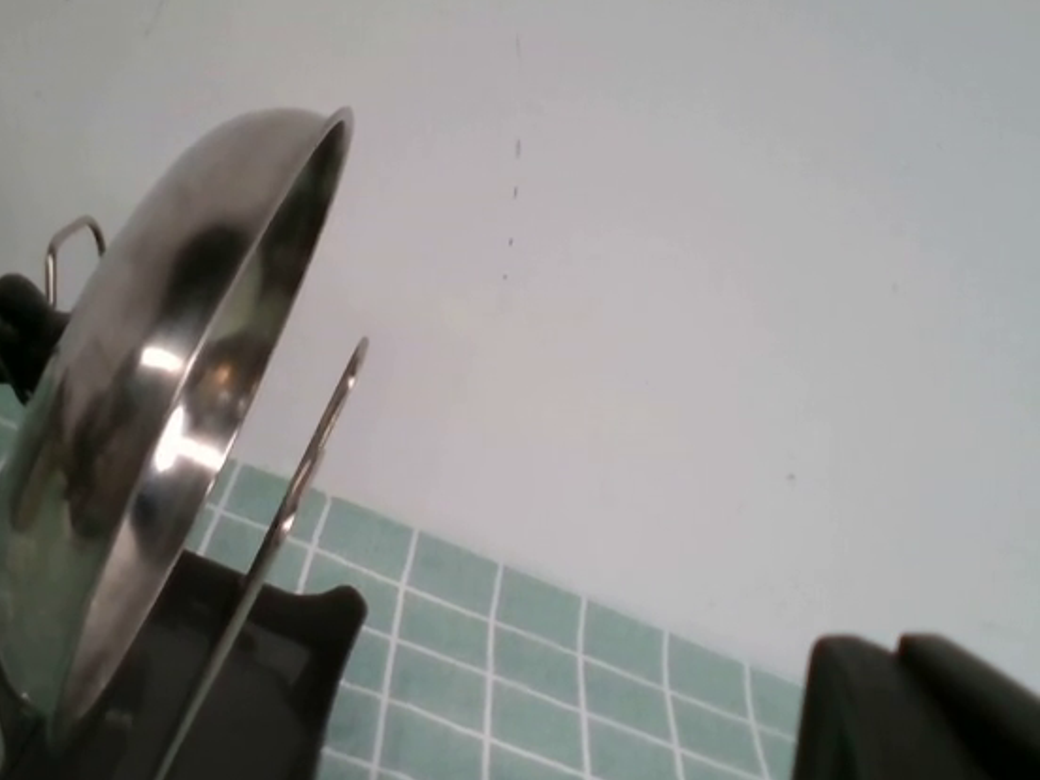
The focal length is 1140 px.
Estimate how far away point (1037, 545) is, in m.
0.588
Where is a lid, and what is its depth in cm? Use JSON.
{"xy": [138, 407], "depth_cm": 27.4}
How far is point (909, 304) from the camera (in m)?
0.525
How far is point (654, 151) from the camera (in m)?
0.496
